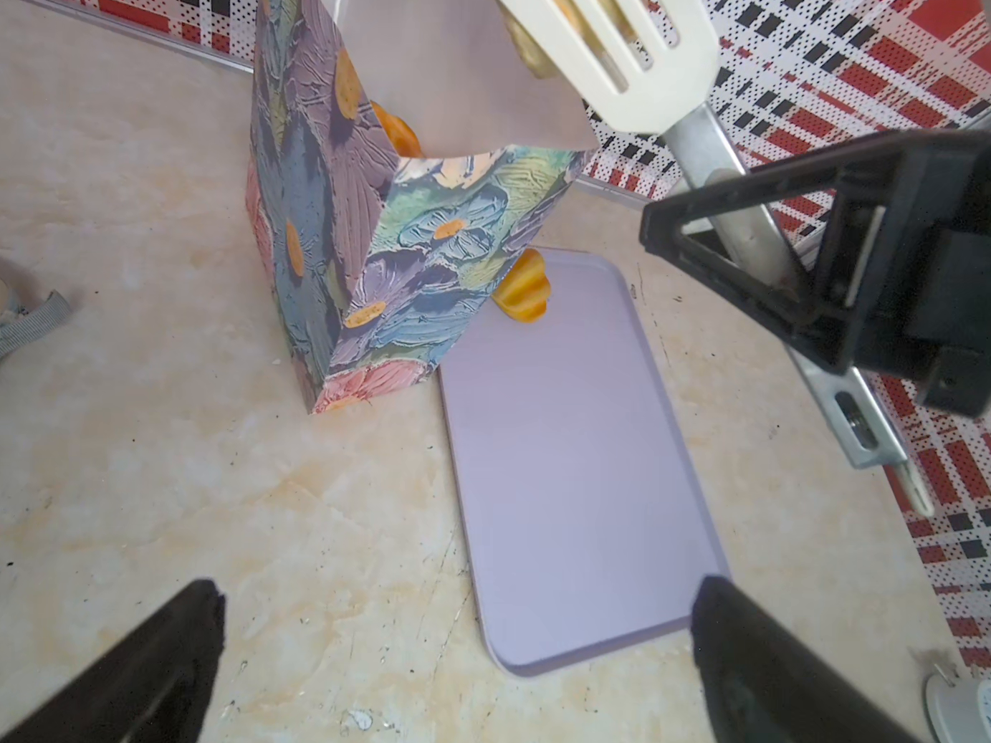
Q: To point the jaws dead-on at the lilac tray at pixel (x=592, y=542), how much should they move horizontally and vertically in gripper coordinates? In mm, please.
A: 125 mm to the right, 265 mm down
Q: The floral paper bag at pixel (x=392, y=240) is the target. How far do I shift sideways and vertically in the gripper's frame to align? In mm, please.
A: 28 mm to the left, 21 mm up
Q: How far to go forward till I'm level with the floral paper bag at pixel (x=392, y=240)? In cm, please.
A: 16.2 cm
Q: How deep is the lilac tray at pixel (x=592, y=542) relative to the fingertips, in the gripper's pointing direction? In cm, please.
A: 24.8 cm
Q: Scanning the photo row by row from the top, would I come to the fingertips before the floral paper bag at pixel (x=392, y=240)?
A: no
